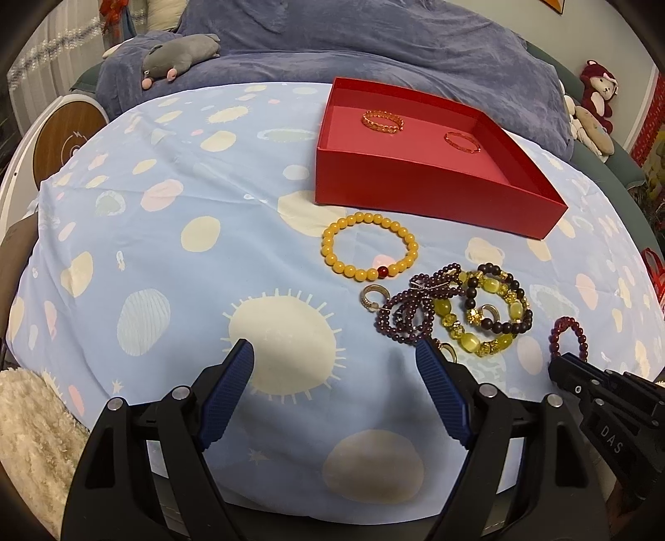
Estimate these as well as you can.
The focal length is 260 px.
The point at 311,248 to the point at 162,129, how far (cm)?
33.5 centimetres

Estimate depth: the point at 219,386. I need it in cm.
7.9 centimetres

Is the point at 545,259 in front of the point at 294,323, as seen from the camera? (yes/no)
no

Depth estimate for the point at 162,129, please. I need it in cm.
28.2 centimetres

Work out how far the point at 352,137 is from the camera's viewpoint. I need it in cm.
26.7 centimetres

